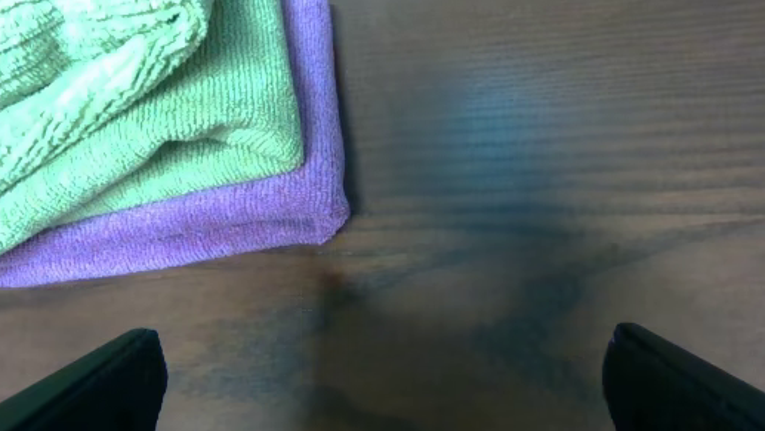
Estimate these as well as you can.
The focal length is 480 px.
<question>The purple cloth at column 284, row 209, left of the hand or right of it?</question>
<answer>Left.</answer>
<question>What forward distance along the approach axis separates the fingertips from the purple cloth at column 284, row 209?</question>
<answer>0.076 m.</answer>
